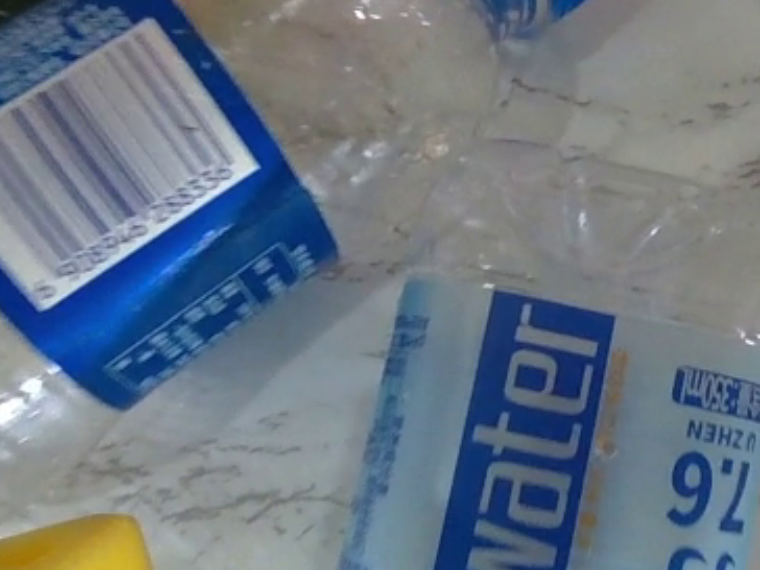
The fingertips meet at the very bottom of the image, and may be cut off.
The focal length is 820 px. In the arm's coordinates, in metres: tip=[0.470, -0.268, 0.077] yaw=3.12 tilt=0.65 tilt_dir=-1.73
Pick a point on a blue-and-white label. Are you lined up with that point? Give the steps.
Blue-and-white label: at (95, 170)
Going straight down, the gripper lands at: (480, 556)
Offset right in the picture ~ -0.049 m
Offset up in the picture ~ 0.047 m
Picture right, in the arm's axes = (cos(yaw), sin(yaw)) = (cos(3.12), sin(3.12)) = (-1.000, 0.022)
Picture up, in the arm's axes = (-sin(yaw), cos(yaw)) = (-0.022, -1.000)
Move = offset right * picture right + offset up * picture up = -0.049 * (-1.000, 0.022) + 0.047 * (-0.022, -1.000) = (0.048, -0.048) m
Target = tip + move = (0.470, -0.268) + (0.048, -0.048) = (0.518, -0.316) m
Distance to move = sqrt(0.048**2 + (-0.048)**2) = 0.068 m
Lined up (within 0.02 m)? 0.068 >= 0.02, so no
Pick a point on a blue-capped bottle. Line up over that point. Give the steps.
Blue-capped bottle: at (67, 205)
Going straight down, the gripper lands at: (480, 556)
Offset right in the picture ~ -0.053 m
Offset up in the picture ~ 0.042 m
Picture right, in the arm's axes = (cos(yaw), sin(yaw)) = (cos(3.12), sin(3.12)) = (-1.000, 0.022)
Picture up, in the arm's axes = (-sin(yaw), cos(yaw)) = (-0.022, -1.000)
Move = offset right * picture right + offset up * picture up = -0.053 * (-1.000, 0.022) + 0.042 * (-0.022, -1.000) = (0.052, -0.043) m
Target = tip + move = (0.470, -0.268) + (0.052, -0.043) = (0.522, -0.311) m
Distance to move = sqrt(0.052**2 + (-0.043)**2) = 0.067 m
Lined up already (within 0.02 m)? 0.067 >= 0.02, so no
